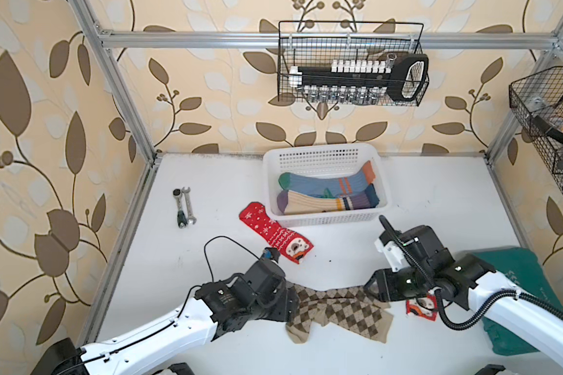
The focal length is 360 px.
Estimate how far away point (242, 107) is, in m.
1.112
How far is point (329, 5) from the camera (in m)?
0.885
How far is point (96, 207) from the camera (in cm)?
96.1
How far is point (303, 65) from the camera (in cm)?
97.8
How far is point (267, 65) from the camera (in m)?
0.995
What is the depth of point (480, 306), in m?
0.530
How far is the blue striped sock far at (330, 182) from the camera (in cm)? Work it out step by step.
Edges: (284, 188), (376, 175)
True span ~ 28.1 cm
Span in the image = sqrt((376 - 284)**2 + (188 - 175)**2) = 93 px
Distance from the camera = focal length * true span / span in the image = 360 * 28.1 / 93 = 108.8 cm
